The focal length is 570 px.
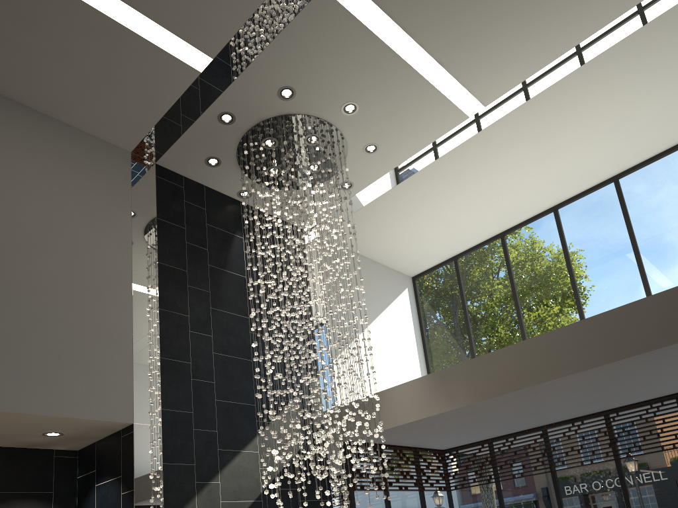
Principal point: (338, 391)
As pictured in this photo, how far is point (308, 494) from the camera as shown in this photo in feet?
22.7

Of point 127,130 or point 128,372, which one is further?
point 127,130

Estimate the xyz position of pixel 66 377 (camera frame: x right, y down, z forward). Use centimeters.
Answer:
(-247, -12, 518)

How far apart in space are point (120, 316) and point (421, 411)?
3481 millimetres

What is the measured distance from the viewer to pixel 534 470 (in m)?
8.04

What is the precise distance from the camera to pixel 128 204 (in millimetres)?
6189

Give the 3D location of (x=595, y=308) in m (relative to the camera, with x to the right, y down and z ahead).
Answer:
(3.51, -1.13, 7.82)

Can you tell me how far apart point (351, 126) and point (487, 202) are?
2.65 meters

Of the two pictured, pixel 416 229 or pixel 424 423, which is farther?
pixel 416 229

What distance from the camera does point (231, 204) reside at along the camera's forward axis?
734 cm

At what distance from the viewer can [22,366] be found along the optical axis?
4932 mm

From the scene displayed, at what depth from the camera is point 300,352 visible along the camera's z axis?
5.91 meters

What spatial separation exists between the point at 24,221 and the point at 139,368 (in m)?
1.68

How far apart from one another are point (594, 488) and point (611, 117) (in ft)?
15.0

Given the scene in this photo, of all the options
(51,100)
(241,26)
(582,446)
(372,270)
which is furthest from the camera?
(372,270)

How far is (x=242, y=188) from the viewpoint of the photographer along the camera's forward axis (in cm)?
723

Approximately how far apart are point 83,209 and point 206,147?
158 cm

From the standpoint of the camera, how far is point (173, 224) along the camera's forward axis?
21.5 ft

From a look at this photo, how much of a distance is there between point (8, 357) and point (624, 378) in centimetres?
591

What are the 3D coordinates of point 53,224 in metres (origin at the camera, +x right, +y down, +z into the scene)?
(-2.75, -1.61, 5.50)

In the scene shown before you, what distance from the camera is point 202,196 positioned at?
23.0 feet

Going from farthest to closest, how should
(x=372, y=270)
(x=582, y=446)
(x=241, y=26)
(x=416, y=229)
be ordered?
(x=372, y=270), (x=416, y=229), (x=582, y=446), (x=241, y=26)

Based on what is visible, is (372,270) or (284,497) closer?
(284,497)
